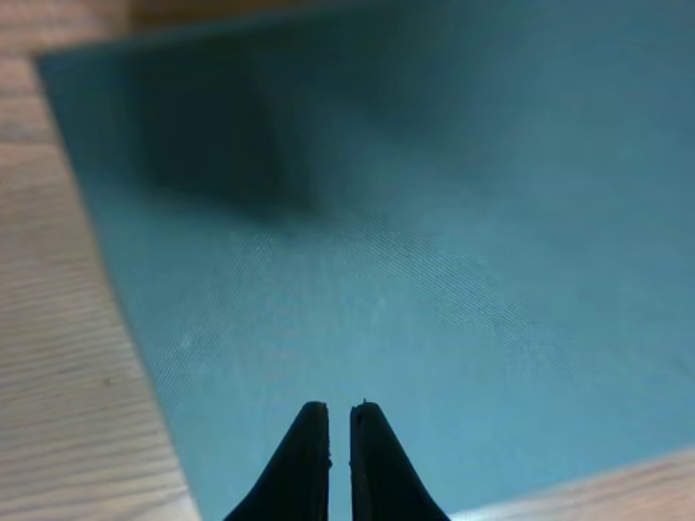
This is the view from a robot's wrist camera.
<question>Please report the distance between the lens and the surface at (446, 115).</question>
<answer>13.5 cm</answer>
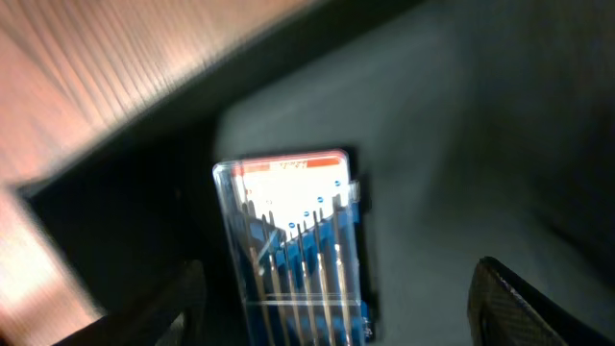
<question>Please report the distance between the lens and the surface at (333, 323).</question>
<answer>18.9 cm</answer>
